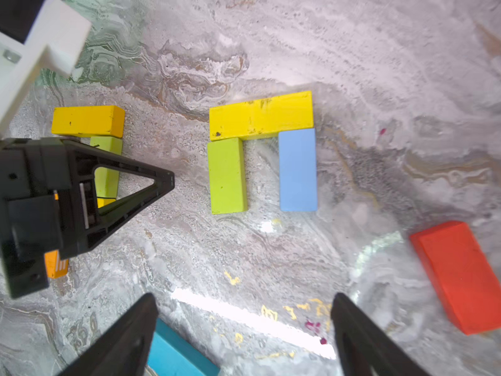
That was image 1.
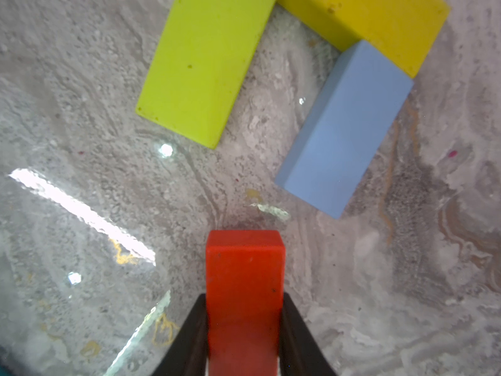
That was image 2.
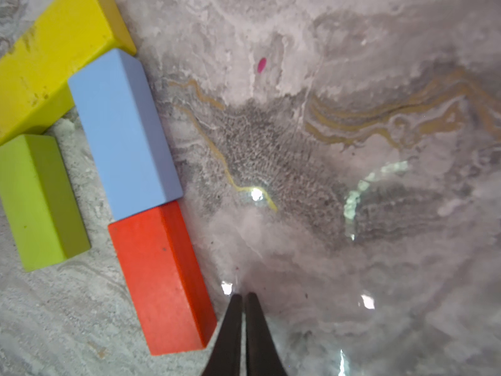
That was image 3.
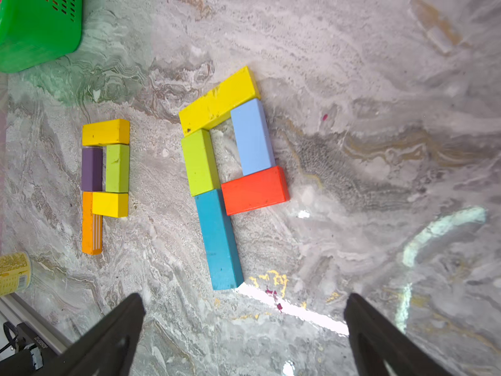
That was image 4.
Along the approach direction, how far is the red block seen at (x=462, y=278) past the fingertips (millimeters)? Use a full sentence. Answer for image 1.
The remaining forward travel before the fingers are even with the red block seen at (x=462, y=278) is 35 millimeters.

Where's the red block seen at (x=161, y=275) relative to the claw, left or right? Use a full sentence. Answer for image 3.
Relative to the end effector, the red block seen at (x=161, y=275) falls on the left.

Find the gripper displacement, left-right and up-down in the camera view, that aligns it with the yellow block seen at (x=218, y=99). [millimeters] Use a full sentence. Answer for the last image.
The in-plane displacement between the gripper axis and the yellow block seen at (x=218, y=99) amounts to 24 millimeters to the left and 65 millimeters up.

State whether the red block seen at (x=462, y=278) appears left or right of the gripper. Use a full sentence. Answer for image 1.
Horizontally, the red block seen at (x=462, y=278) is offset from the gripper to the right.

